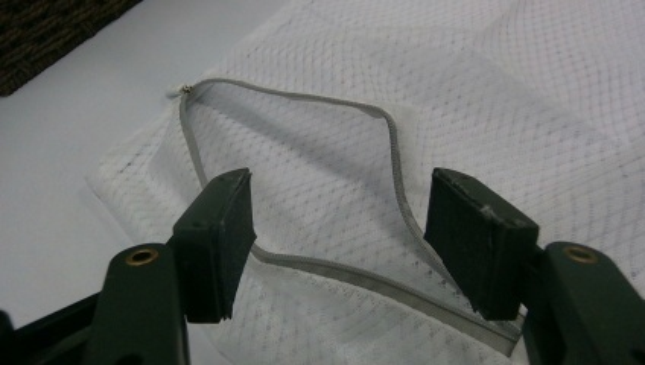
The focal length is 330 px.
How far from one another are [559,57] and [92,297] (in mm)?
248

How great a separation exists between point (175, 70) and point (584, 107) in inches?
10.28

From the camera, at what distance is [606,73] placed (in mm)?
186

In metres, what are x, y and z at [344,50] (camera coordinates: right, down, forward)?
(0.014, -0.081, 0.203)

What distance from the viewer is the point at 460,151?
0.176 metres

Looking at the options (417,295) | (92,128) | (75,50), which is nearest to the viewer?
(417,295)

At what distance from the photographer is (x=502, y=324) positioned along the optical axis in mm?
133

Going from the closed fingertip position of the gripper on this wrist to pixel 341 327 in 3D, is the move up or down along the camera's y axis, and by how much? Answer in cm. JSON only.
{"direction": "down", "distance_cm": 5.6}

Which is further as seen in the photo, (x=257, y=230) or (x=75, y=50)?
(x=75, y=50)

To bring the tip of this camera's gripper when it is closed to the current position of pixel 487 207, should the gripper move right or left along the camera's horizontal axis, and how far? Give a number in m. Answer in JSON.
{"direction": "right", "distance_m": 0.030}

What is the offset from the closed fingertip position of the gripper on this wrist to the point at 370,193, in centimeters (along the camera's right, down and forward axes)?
(1.6, 0.0, 5.8)

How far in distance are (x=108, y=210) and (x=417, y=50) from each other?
0.666 feet

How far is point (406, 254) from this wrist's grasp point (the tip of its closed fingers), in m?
0.058

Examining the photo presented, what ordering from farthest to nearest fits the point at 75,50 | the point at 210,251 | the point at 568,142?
the point at 75,50, the point at 568,142, the point at 210,251

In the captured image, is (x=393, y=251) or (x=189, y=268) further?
(x=393, y=251)

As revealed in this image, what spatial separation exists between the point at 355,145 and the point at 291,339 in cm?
10.3

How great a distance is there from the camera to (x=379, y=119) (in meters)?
0.186

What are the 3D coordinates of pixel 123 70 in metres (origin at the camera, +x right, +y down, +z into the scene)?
(-0.150, -0.085, 0.250)

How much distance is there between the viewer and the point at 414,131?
0.182 m

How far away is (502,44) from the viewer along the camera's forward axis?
201 millimetres

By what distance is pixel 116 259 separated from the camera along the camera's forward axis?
0.067 metres

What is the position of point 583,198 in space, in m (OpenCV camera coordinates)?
(0.122, 0.008, 0.152)

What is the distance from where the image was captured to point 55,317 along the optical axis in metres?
0.063

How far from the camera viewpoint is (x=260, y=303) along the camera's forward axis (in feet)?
0.491

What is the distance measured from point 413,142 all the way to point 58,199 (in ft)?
0.694

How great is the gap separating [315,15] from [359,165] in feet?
0.456
